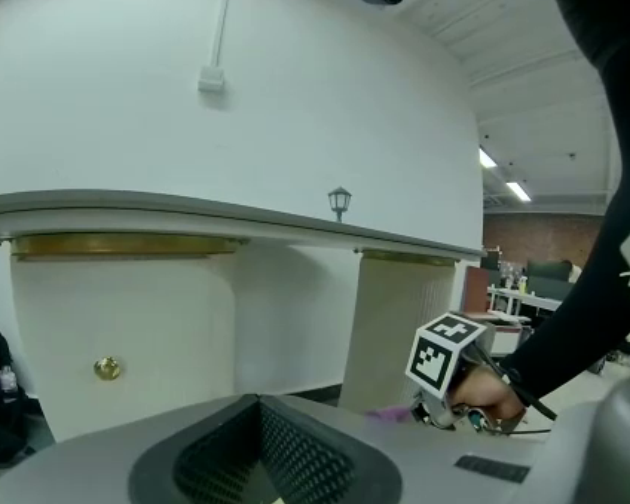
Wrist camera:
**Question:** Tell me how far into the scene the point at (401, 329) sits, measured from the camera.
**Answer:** 22.5 in.

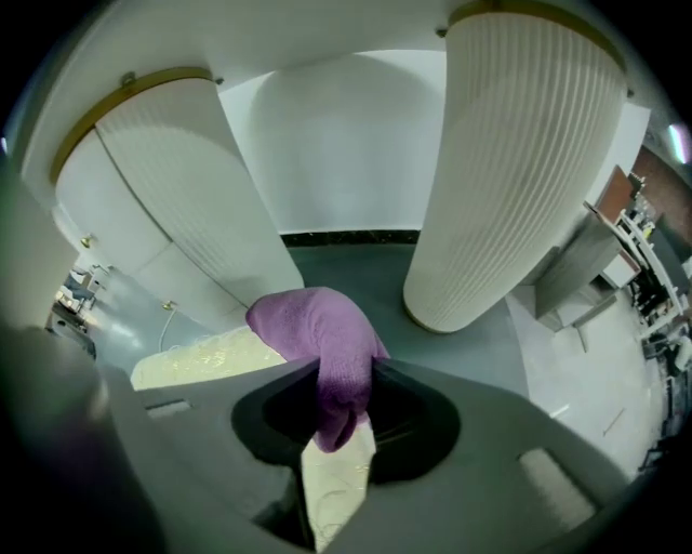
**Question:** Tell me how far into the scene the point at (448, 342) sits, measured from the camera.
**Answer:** 19.0 in.

